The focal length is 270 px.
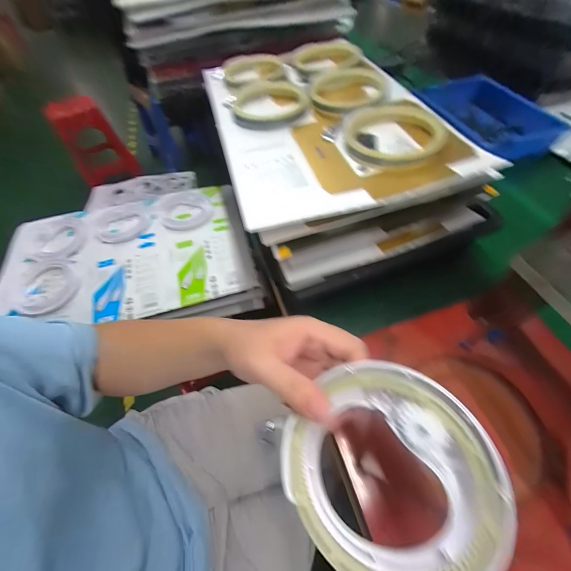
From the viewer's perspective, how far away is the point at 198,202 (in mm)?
716

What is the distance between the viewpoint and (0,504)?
0.199 metres

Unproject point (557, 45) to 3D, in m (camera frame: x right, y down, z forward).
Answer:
(0.690, -0.608, 0.694)

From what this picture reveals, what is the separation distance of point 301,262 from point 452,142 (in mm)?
234

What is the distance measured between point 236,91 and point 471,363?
574mm

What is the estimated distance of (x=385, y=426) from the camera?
28.7 centimetres

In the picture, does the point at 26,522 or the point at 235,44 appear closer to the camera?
the point at 26,522

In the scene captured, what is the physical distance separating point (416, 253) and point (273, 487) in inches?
17.16

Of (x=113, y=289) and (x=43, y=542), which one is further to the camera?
(x=113, y=289)

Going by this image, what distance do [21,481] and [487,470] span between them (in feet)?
1.103

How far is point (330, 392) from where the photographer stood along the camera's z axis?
0.678 feet

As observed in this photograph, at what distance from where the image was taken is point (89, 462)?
289 mm

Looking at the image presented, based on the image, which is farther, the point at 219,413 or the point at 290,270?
the point at 219,413

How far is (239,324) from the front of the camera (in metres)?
0.275

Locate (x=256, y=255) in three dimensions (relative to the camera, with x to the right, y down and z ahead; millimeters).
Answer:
(-64, -67, 613)

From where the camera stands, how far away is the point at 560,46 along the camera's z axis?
2.266 feet

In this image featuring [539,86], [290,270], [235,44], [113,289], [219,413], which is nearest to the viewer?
[290,270]

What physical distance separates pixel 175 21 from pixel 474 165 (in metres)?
0.710

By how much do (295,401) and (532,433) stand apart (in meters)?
0.247

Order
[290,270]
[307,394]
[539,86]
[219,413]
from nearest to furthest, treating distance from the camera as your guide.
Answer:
1. [307,394]
2. [290,270]
3. [219,413]
4. [539,86]

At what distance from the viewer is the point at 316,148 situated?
397 mm

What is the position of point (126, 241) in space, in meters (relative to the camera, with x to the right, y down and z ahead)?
(-0.377, -0.105, 0.651)

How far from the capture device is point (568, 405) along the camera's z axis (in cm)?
27.7
